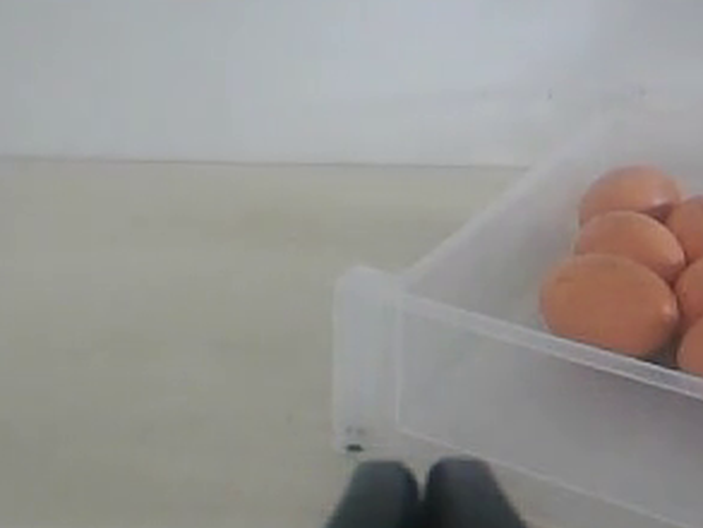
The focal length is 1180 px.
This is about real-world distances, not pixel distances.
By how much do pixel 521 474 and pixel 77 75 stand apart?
0.34 m

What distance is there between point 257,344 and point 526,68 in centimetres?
21.2

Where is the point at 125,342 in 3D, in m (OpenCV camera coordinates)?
(-0.092, 0.032, 0.490)

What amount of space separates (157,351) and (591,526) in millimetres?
192

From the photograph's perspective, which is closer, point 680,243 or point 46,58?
point 680,243

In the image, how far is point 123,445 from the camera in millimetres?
430

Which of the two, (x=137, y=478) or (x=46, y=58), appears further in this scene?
(x=46, y=58)

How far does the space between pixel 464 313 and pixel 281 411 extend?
114 millimetres

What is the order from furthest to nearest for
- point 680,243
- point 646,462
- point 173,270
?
point 173,270, point 680,243, point 646,462

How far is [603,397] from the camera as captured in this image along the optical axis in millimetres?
365

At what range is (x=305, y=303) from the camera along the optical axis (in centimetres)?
51.4

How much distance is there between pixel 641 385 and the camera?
0.35 metres

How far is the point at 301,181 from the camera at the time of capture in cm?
62.3

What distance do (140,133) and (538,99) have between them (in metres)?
0.21

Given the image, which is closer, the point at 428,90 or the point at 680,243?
the point at 680,243

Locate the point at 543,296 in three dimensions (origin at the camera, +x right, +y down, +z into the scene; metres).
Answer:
(0.068, 0.011, 0.414)

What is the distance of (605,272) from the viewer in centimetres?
40.4

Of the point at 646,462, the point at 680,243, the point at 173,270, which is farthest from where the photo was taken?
the point at 173,270

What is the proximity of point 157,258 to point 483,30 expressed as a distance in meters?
0.20

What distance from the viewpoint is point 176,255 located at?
1.819 feet

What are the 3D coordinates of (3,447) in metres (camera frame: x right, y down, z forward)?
(-0.123, 0.065, 0.430)

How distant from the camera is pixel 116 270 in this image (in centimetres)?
54.2

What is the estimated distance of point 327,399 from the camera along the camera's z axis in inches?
17.76
